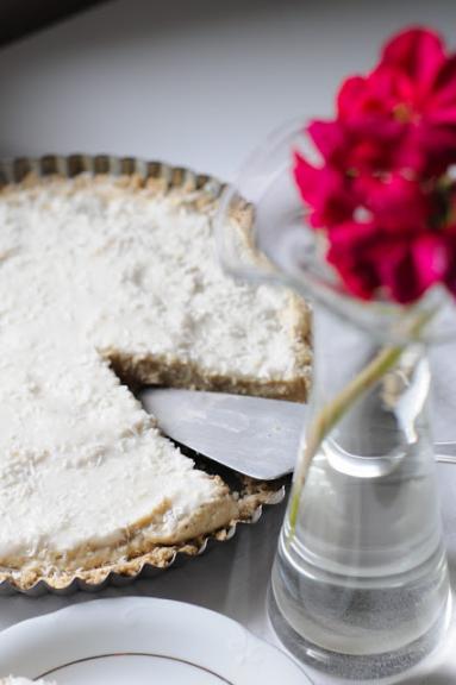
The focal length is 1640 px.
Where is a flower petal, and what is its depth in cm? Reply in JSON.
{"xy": [416, 55], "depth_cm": 45.3}
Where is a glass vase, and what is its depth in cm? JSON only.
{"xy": [358, 453], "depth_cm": 53.9}
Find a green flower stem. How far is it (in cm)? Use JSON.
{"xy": [343, 407], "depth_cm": 51.4}
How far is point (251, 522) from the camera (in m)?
0.62
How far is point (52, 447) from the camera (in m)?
0.64
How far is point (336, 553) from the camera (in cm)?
55.1
